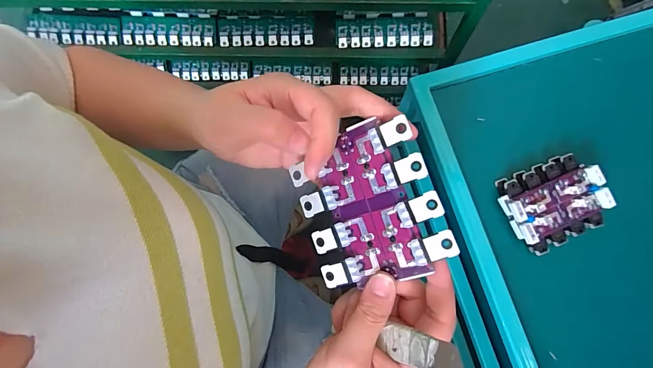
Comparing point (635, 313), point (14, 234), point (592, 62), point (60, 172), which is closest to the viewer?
point (14, 234)

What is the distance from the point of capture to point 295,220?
912mm

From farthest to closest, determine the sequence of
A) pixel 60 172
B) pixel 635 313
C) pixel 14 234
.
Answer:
1. pixel 635 313
2. pixel 60 172
3. pixel 14 234

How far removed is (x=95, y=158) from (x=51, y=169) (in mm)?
26

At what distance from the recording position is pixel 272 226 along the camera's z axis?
1.915 feet

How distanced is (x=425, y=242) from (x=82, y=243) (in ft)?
0.636

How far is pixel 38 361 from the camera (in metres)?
0.165

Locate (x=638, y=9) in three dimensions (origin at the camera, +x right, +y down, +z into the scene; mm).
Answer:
(418, -233, 461)

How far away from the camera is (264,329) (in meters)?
0.443

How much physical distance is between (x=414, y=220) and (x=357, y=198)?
4.2cm

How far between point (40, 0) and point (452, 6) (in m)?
0.625

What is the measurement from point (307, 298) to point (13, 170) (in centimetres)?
47.1

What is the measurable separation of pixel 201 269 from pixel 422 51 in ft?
1.870

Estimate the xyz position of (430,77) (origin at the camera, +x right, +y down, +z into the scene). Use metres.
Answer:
(0.133, -0.136, 0.442)

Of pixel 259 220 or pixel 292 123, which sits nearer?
pixel 292 123

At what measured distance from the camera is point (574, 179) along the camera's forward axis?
39.5 cm

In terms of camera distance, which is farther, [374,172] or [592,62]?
[592,62]

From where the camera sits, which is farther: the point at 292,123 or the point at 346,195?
the point at 346,195

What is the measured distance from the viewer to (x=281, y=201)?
0.581 metres

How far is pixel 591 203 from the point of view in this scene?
0.392 meters

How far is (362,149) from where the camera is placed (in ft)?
0.757

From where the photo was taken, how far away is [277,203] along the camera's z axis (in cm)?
58.2

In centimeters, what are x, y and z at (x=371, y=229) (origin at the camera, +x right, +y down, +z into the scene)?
(3.0, 3.0, 23.0)
